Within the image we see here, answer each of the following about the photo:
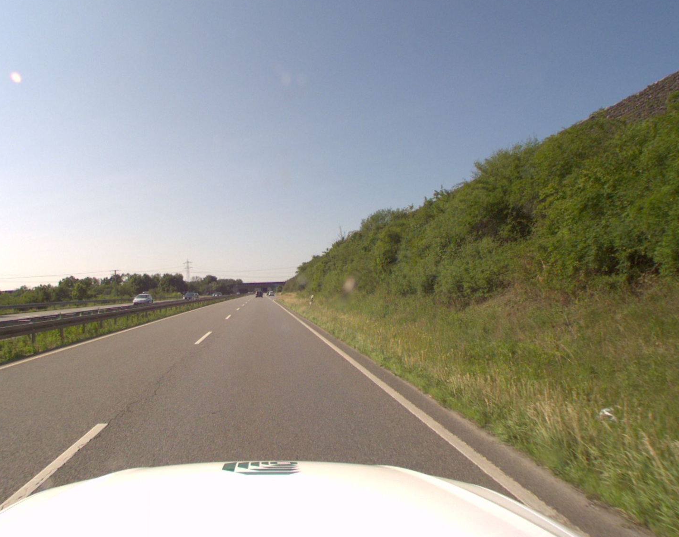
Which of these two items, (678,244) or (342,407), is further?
(678,244)

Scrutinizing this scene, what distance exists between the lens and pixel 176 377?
7.68 m

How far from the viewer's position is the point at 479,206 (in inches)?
689

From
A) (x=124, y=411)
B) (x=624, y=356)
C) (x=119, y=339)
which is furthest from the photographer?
(x=119, y=339)

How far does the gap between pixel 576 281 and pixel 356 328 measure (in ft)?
21.4

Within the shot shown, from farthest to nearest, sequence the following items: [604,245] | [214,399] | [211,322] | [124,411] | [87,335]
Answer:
[211,322], [87,335], [604,245], [214,399], [124,411]

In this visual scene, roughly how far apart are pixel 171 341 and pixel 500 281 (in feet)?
34.1

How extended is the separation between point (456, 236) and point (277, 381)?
1227 cm

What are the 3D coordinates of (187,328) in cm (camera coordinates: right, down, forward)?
(-642, 244, 1821)

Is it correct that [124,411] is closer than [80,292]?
Yes

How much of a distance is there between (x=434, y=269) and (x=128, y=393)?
14.7 metres

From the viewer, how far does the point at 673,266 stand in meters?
9.03

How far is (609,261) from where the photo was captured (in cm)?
1115

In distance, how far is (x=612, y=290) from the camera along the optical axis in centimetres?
1068

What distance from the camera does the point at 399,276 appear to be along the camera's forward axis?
909 inches

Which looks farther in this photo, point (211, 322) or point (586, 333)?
point (211, 322)

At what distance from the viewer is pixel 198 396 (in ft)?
20.6

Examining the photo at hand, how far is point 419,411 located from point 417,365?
2.42 metres

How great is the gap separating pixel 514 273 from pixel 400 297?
953cm

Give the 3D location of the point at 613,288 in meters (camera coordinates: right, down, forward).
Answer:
(5.44, 0.43, 10.71)

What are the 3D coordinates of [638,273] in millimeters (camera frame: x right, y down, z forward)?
(5735, 129, 10416)

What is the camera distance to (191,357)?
9.87 m

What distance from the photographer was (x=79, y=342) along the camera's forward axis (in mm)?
13078
